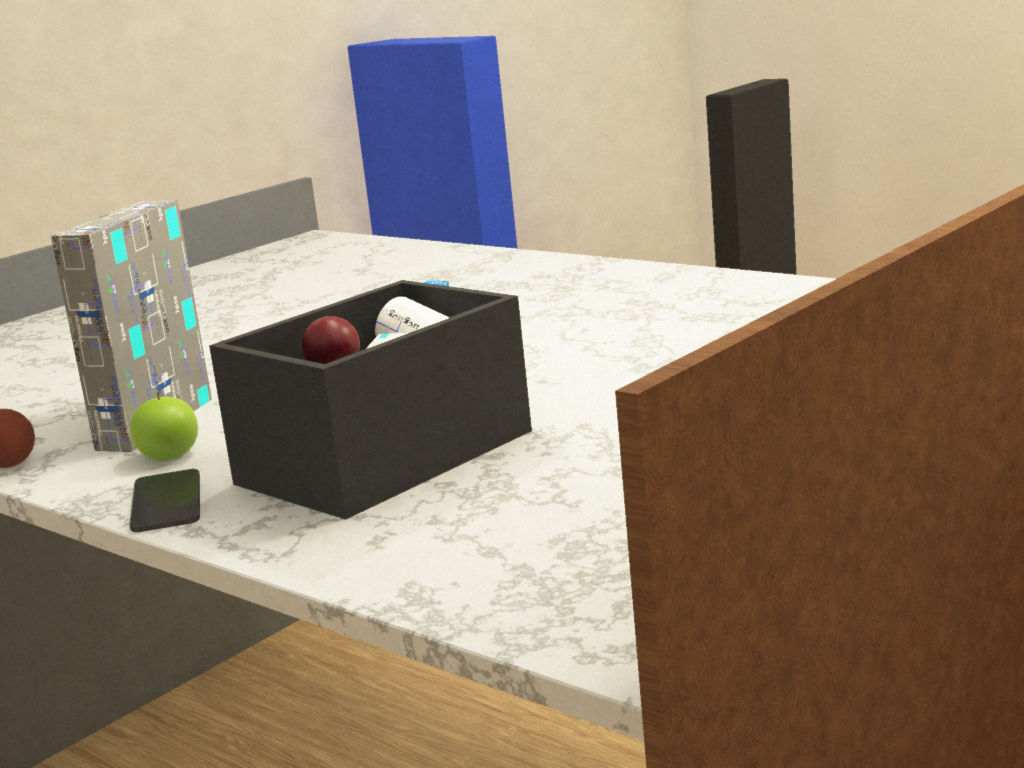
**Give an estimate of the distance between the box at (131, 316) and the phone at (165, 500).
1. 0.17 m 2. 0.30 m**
2.

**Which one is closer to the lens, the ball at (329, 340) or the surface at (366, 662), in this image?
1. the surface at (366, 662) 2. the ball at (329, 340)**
2.

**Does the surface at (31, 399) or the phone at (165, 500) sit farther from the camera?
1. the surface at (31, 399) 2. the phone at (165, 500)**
1.

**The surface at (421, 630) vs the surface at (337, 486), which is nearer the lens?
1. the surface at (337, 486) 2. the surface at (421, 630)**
2.

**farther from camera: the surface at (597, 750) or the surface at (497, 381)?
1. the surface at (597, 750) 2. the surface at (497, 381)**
1.

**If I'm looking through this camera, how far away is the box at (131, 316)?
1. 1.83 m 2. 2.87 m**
1.

